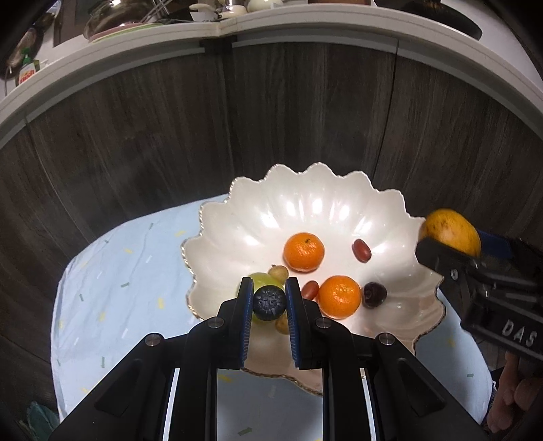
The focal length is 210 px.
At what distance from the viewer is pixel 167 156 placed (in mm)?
407

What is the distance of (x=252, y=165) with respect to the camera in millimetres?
547

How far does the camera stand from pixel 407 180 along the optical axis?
0.311 m

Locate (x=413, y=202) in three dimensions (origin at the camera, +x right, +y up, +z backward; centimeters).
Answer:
(27.3, 5.3, -32.6)

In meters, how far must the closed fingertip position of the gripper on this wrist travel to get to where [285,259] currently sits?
0.109

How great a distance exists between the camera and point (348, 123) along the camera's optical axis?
32.1 cm

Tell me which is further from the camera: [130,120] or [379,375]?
[130,120]

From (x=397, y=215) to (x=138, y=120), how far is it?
475 millimetres

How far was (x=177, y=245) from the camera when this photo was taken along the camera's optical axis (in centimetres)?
28.2

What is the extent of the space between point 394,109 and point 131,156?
488 millimetres

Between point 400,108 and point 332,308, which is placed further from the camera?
point 400,108

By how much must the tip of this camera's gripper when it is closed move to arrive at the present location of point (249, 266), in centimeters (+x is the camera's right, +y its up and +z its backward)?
(-2.3, -1.0, -12.1)

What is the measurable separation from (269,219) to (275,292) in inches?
7.30

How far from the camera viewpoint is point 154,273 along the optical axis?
250mm

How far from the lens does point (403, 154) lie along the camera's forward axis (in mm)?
288

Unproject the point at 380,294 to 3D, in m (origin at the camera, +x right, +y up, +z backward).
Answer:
(0.119, -0.069, -0.194)

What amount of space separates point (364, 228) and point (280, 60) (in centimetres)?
34.5

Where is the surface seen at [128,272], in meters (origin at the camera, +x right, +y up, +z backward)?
(-0.202, -0.061, -0.247)

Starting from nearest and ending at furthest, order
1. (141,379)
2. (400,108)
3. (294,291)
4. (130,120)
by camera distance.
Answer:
(141,379) < (294,291) < (400,108) < (130,120)

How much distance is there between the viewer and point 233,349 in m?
0.065

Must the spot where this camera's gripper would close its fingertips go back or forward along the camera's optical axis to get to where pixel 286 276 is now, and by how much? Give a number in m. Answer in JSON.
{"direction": "forward", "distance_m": 0.093}

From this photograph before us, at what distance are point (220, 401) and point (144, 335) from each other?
4.51 inches

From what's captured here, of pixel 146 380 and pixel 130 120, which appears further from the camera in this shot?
pixel 130 120

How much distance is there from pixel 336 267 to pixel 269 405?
0.177 m

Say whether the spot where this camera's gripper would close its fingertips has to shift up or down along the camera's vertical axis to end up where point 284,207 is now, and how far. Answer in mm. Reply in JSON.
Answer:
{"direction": "up", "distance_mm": 68}

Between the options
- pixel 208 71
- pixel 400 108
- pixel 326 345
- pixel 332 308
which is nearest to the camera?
pixel 326 345

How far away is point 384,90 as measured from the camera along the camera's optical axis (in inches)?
9.40
